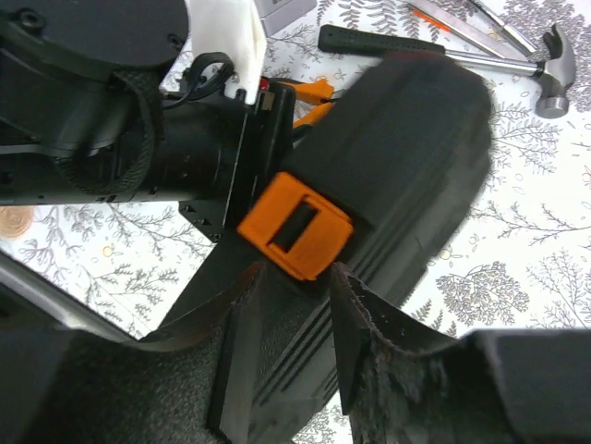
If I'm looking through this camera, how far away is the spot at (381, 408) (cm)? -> 6.4 cm.
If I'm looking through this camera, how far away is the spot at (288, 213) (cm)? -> 16.2 cm.
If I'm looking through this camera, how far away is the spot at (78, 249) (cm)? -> 31.7 cm.
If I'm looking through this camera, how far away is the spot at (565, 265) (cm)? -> 29.4 cm.
